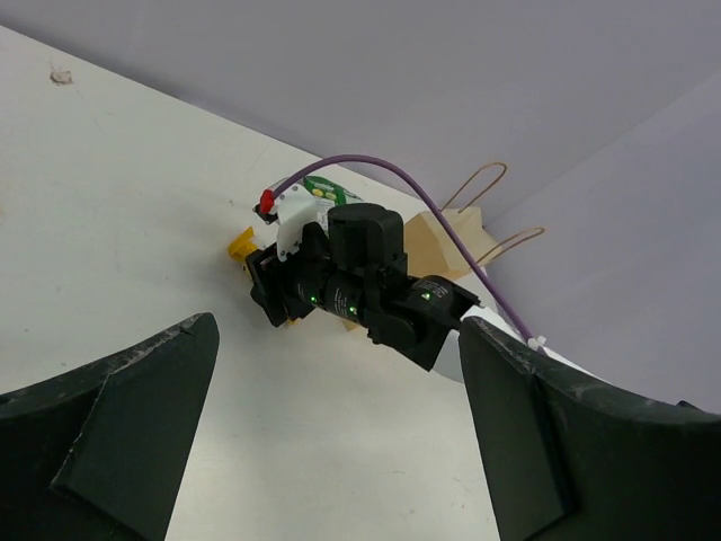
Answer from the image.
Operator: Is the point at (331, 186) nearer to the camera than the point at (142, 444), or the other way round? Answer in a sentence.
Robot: In this photo, of the point at (142, 444) and the point at (331, 186), the one closer to the camera is the point at (142, 444).
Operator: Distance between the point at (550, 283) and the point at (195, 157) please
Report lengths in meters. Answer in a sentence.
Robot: Going straight from the point at (550, 283) to the point at (195, 157) covers 0.720 m.
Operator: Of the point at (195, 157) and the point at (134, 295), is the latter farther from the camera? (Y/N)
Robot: N
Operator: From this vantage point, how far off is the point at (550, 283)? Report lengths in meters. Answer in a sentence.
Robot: The distance from the camera to the point at (550, 283) comes out to 0.913 m.
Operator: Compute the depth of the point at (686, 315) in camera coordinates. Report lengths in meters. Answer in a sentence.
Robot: The estimated depth of the point at (686, 315) from the camera is 0.711 m.
